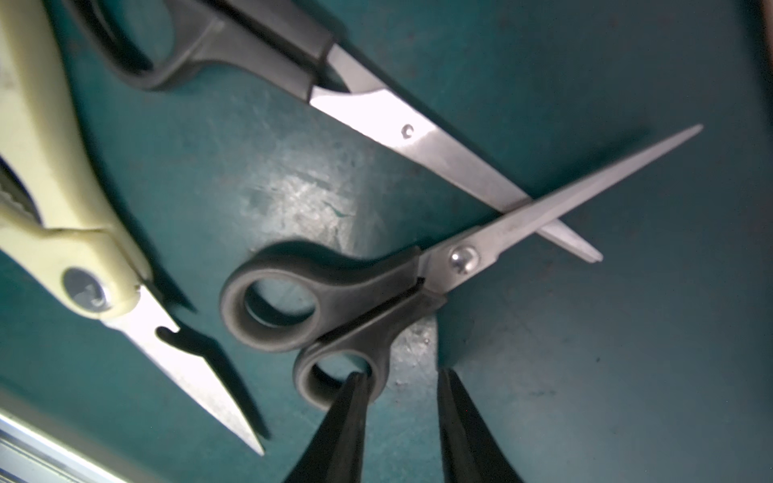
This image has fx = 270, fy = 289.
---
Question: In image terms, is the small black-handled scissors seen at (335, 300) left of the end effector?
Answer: yep

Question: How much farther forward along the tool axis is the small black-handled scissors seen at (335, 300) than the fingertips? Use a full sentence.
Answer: The forward offset of the small black-handled scissors seen at (335, 300) from the gripper's fingertips along the approach axis is 0.006 m.

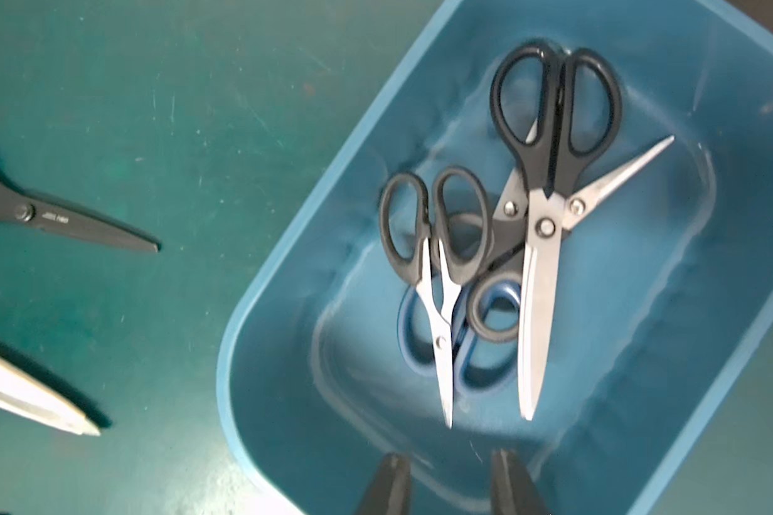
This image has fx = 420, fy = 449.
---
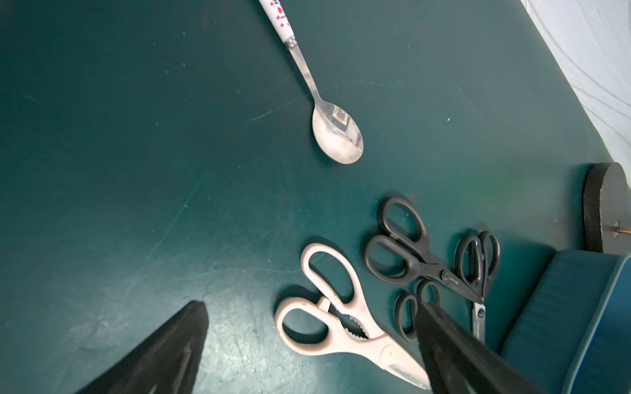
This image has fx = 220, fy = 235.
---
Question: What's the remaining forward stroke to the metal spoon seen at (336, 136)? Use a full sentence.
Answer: Projected onto the approach axis, the distance from the fingertips to the metal spoon seen at (336, 136) comes to 0.106 m.

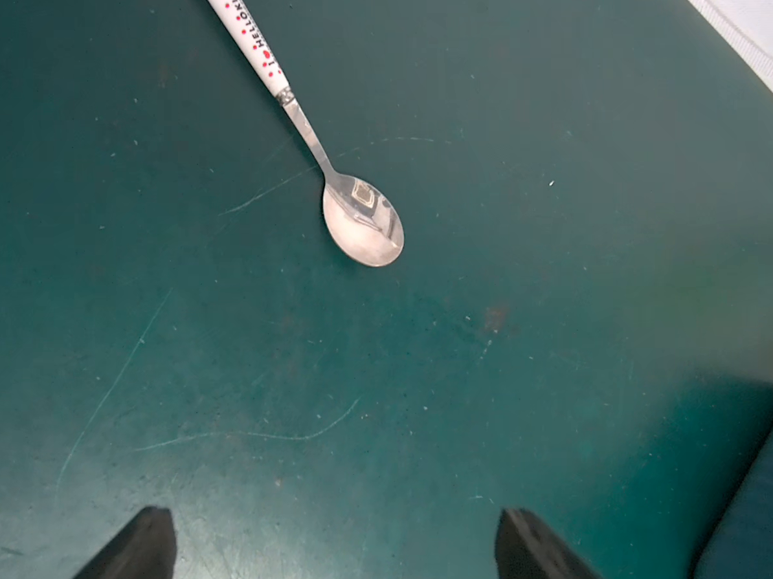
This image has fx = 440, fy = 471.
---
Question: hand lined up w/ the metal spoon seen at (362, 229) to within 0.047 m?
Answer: yep

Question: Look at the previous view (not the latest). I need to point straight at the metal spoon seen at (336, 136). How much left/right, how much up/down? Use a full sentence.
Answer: The alignment correction needed for the metal spoon seen at (336, 136) in the tool frame is 0.018 m right and 0.047 m up.

